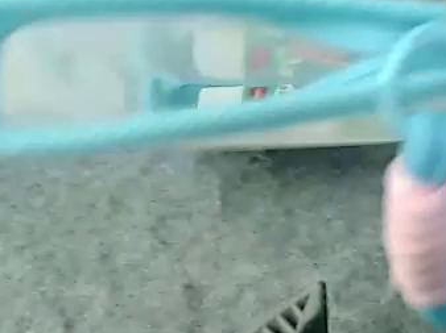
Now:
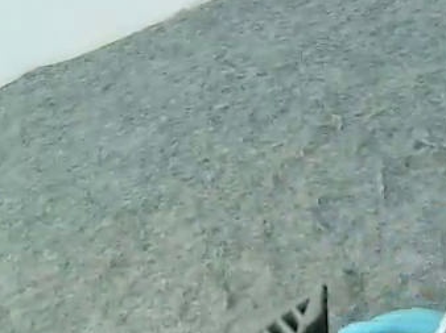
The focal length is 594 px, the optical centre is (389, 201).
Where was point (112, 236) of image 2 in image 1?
out of view
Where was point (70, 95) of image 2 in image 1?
out of view
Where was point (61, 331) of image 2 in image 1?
out of view
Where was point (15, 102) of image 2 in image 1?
out of view
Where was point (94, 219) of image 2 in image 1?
out of view
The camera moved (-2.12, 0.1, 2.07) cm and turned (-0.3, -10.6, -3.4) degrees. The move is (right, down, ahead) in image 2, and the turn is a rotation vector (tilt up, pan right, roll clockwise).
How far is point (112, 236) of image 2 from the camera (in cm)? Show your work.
Same point in image 1: out of view, so can't triangulate
Depth: about 26.5 cm
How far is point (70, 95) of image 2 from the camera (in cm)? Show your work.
Same point in image 1: out of view, so can't triangulate
Depth: about 33.1 cm
